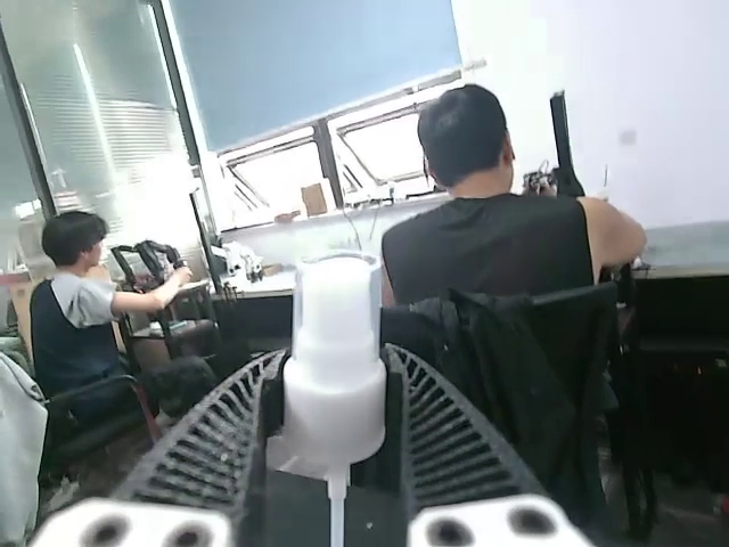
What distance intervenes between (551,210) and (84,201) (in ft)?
9.66

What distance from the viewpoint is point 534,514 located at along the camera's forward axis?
7.6 cm

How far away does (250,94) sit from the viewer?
2.96m

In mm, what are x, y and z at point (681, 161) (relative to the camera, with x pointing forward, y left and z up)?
(1748, -1092, 358)

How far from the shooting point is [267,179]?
10.218 feet

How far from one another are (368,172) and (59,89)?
1.88 metres

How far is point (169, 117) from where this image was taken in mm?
3369

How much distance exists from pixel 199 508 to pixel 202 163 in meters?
3.46

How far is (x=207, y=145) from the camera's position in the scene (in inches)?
129.65

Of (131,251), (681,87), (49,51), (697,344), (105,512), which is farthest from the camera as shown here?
(49,51)

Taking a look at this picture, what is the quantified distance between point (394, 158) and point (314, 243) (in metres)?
0.66

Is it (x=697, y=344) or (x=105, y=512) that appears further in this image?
(x=697, y=344)

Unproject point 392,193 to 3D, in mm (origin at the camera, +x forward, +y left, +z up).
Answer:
(2616, -176, 377)

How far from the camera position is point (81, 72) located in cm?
306.3

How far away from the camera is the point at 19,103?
9.379ft

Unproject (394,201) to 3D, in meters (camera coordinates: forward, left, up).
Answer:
(2.555, -0.183, 0.329)

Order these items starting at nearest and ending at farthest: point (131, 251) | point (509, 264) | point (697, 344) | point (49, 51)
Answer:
point (509, 264), point (697, 344), point (131, 251), point (49, 51)

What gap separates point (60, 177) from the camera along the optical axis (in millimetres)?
2995

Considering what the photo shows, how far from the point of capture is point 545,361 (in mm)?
755

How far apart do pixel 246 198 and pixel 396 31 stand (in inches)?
56.06

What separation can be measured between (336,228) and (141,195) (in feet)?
4.40

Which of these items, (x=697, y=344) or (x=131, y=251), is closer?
(x=697, y=344)

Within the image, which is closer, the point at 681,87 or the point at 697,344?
the point at 697,344
